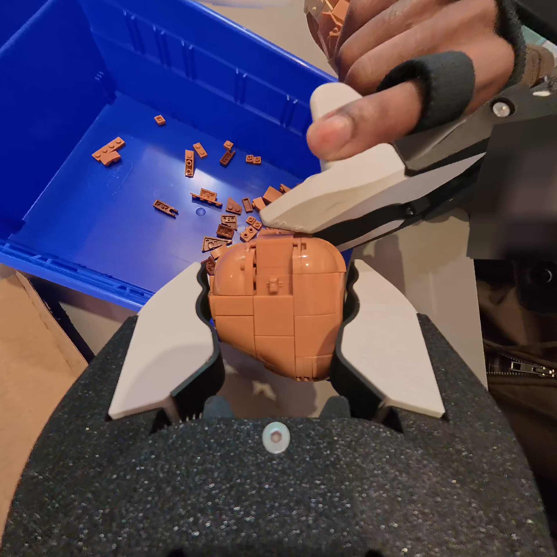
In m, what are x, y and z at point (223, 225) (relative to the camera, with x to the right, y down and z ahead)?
(-0.054, -0.052, 0.233)

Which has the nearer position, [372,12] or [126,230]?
[372,12]

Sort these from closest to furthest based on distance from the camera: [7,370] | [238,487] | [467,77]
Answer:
[238,487] → [467,77] → [7,370]

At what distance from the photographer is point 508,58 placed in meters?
0.095

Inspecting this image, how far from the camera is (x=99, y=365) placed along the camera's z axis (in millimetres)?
69

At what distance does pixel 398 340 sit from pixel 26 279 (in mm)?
254

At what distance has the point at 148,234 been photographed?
0.732ft

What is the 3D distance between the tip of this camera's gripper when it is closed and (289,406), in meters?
0.155

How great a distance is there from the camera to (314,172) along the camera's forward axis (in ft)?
0.846

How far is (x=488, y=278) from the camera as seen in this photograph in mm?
317

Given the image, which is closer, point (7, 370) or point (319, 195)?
point (319, 195)

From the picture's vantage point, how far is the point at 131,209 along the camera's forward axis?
22.4 centimetres

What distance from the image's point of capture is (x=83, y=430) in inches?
2.15

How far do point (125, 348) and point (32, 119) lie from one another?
0.768 feet

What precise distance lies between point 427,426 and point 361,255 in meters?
0.237

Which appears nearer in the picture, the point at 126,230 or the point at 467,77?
the point at 467,77

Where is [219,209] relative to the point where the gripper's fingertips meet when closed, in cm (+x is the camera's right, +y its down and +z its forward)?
(-6.1, -6.2, 9.9)

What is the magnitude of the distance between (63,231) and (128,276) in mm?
68

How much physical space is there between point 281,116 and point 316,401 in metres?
0.272

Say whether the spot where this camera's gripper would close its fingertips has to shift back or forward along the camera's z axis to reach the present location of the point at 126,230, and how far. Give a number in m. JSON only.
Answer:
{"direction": "forward", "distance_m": 0.076}

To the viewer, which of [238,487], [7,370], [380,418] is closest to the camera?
[238,487]

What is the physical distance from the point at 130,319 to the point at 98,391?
28mm

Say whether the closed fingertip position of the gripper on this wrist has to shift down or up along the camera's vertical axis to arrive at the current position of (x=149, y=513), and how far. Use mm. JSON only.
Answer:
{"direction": "down", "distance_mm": 50}

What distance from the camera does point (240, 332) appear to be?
0.313 ft

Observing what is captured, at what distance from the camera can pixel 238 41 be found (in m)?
0.175

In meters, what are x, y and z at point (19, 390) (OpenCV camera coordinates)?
(-0.199, 0.085, 0.179)

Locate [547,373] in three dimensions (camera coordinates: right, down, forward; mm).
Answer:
(269, 94, 233)
